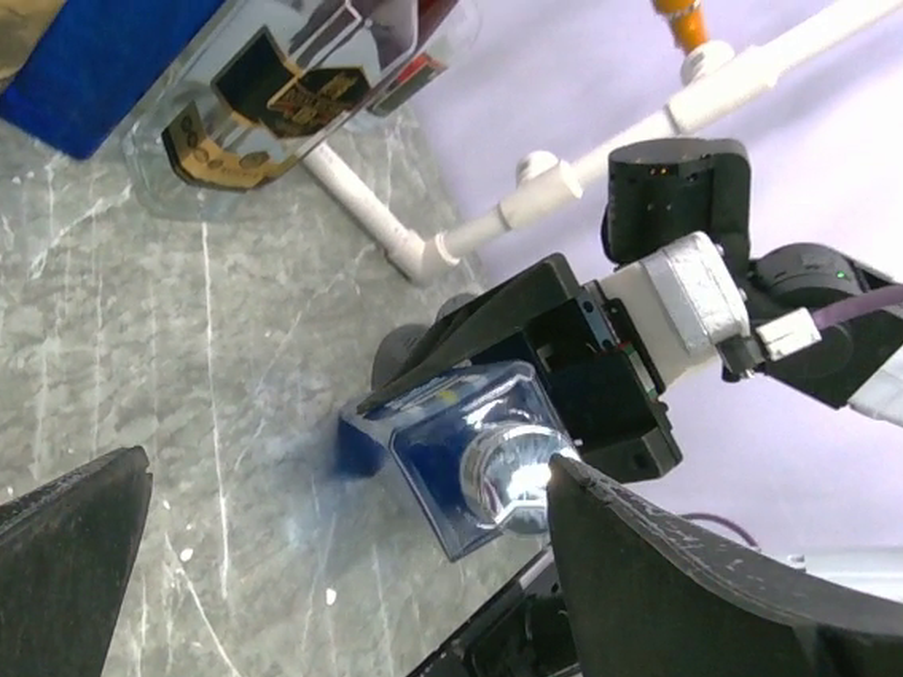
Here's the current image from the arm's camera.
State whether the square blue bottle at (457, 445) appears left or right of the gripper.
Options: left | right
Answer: right
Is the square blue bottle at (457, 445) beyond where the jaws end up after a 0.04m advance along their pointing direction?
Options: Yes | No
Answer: Yes
